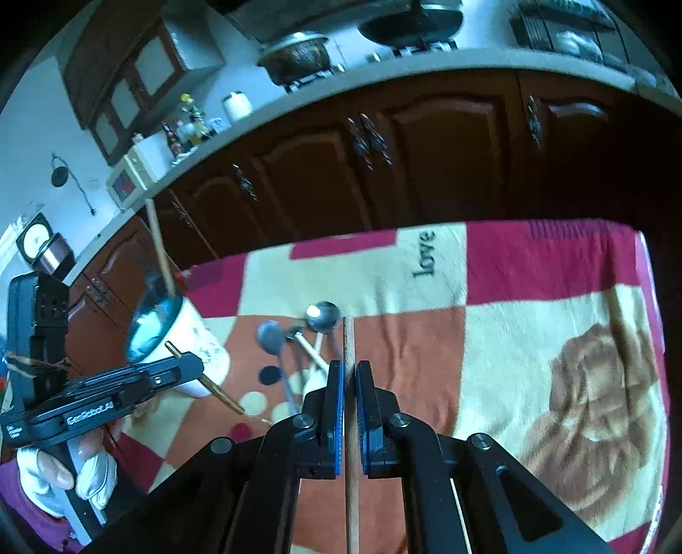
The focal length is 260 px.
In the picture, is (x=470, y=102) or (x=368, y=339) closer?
(x=368, y=339)

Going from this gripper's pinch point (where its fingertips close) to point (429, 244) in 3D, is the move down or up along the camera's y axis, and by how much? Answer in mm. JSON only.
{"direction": "up", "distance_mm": 104}

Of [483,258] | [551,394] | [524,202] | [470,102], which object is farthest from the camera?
[524,202]

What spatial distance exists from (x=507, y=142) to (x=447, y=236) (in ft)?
1.441

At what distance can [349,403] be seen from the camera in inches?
4.41

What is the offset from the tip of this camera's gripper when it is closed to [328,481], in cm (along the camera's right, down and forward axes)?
(-1.4, 12.5, 6.8)

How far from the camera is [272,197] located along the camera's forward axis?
77.7cm

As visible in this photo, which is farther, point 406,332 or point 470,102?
point 470,102

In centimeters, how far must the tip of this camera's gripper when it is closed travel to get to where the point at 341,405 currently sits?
3.9

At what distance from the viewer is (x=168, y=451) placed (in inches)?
10.59

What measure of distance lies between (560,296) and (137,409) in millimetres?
668

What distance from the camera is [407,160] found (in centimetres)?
57.9

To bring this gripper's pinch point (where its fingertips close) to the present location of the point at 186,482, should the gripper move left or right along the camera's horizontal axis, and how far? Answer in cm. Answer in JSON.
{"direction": "left", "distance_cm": 4.3}

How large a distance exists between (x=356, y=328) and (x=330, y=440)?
0.236 m

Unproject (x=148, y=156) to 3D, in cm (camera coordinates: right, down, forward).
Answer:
(-106.7, -80.4, 97.6)

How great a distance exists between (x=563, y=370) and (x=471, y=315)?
11.6 centimetres

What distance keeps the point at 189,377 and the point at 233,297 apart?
280 mm

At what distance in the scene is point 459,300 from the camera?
26.4cm

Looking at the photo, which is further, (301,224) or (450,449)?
(301,224)

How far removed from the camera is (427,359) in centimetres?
24.9

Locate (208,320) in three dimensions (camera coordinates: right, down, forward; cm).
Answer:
(-24.8, 3.3, 44.0)

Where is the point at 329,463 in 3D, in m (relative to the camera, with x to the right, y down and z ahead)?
(-0.004, 0.046, 0.065)

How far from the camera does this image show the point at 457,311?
0.858ft

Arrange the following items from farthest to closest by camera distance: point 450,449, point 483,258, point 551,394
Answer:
point 483,258 → point 551,394 → point 450,449

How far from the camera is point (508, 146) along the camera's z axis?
0.454 meters

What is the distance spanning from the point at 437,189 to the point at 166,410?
767 millimetres

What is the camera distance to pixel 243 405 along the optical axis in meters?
0.289
